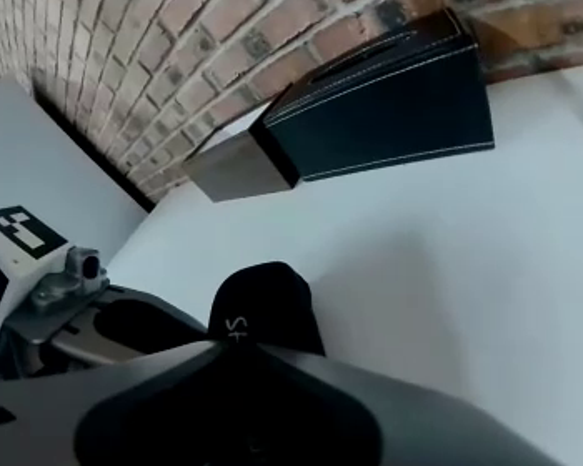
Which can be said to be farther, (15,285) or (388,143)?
(388,143)

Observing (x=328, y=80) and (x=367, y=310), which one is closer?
(x=367, y=310)

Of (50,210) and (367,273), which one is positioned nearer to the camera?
(367,273)

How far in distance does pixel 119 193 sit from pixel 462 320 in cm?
105.5

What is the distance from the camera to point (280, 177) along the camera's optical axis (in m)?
0.315

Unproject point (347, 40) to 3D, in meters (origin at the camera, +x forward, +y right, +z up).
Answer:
(0.269, 0.078, 0.236)

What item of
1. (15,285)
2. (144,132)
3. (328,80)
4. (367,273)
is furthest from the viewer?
(144,132)

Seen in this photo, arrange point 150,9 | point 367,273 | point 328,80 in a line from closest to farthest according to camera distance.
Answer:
point 367,273, point 328,80, point 150,9

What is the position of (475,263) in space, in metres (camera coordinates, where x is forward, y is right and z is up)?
(0.146, 0.116, -0.020)

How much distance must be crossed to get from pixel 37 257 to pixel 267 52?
1.214 ft

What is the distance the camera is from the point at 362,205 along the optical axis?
23.8cm

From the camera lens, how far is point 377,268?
18.7cm

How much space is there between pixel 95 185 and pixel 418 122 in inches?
39.84

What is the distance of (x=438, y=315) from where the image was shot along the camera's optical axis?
14.1cm

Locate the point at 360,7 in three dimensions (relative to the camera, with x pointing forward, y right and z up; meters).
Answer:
(0.229, 0.091, 0.254)

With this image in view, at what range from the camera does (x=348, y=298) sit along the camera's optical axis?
0.182 m

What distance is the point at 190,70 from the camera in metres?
0.382

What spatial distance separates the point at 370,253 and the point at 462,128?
5.04 inches

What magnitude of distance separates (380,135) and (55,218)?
1.013 meters

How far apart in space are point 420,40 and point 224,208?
354mm

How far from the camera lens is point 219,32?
306mm

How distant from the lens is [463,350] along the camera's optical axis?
0.121 m

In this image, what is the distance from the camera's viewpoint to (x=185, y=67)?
37.8 centimetres
